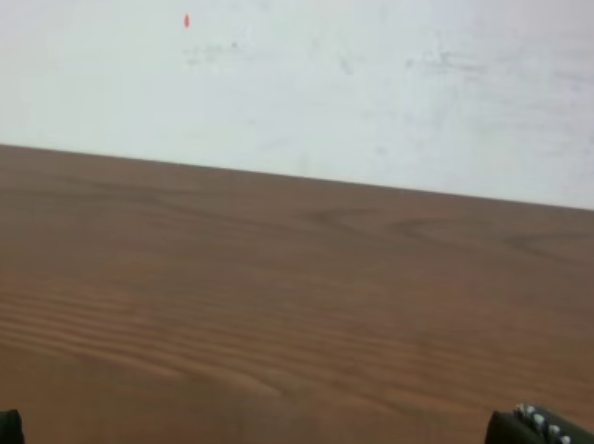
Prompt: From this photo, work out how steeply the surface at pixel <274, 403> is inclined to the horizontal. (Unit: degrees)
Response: 0°

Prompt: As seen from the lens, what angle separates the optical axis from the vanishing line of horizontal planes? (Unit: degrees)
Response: 28°

